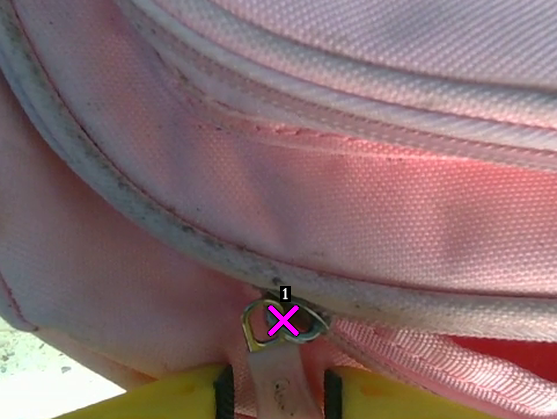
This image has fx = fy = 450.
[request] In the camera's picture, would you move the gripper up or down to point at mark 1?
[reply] up
